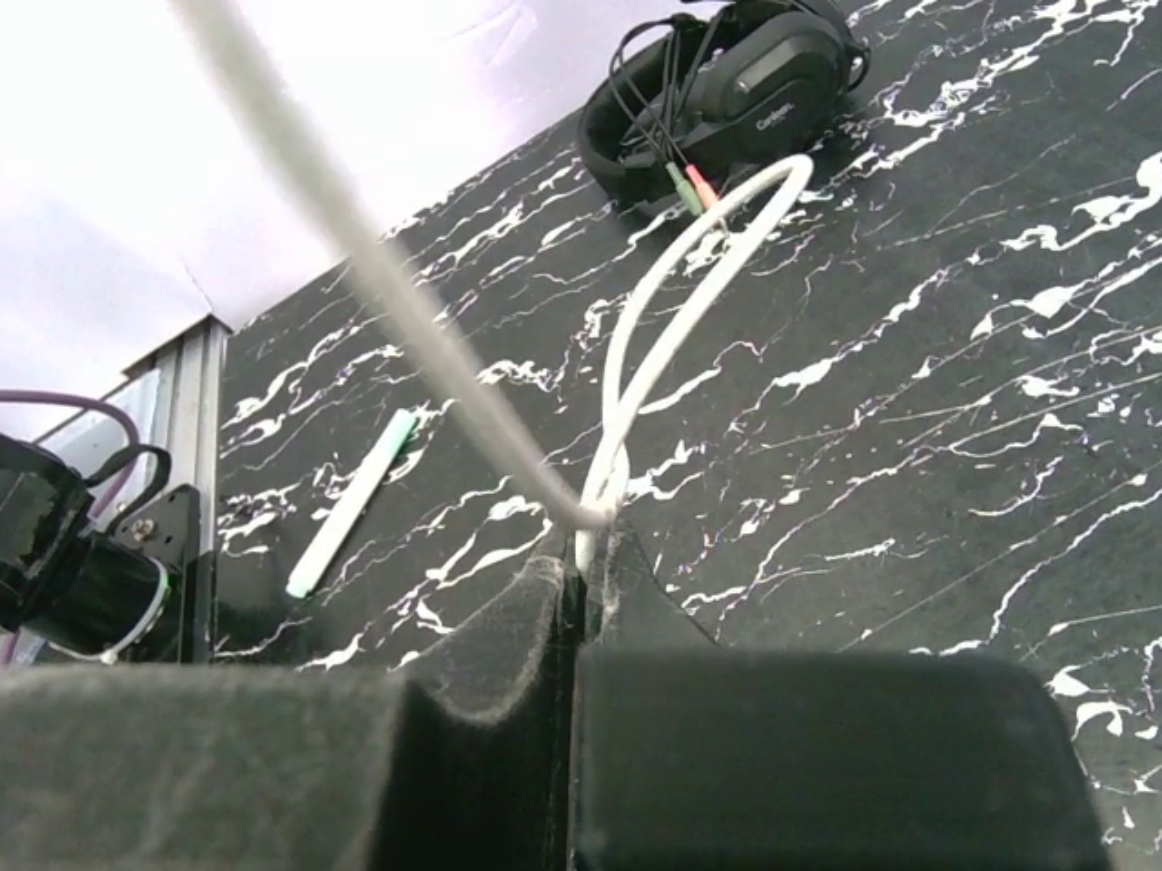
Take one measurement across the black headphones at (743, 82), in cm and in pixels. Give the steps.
Physical size ≈ 19.5 cm
Edges: (578, 134), (862, 45)
Size in pixels = √((862 − 578)² + (134 − 45)²) = 298 px
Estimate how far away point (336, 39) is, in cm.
57.9
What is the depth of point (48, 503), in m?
0.394
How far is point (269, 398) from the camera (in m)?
0.570
